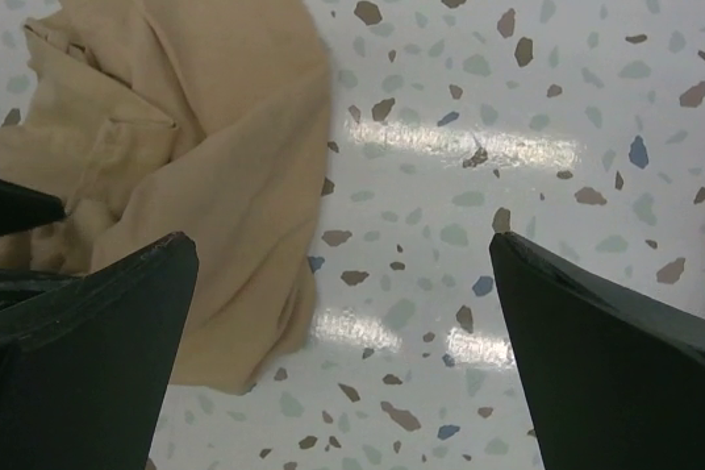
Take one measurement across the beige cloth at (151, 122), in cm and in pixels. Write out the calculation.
True span ~ 21.1 cm
Opposite edges: (35, 93), (323, 167)
Apparent span = sqrt((323 - 35)**2 + (167 - 93)**2) = 297 px
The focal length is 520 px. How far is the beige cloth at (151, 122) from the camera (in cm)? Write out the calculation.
Distance from the camera = focal length * true span / apparent span = 520 * 21.1 / 297 = 36.9 cm
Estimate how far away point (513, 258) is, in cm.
13.2
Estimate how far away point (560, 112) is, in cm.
35.5
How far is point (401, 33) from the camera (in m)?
0.37
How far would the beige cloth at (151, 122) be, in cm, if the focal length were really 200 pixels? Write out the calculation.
Distance from the camera = focal length * true span / apparent span = 200 * 21.1 / 297 = 14.2 cm
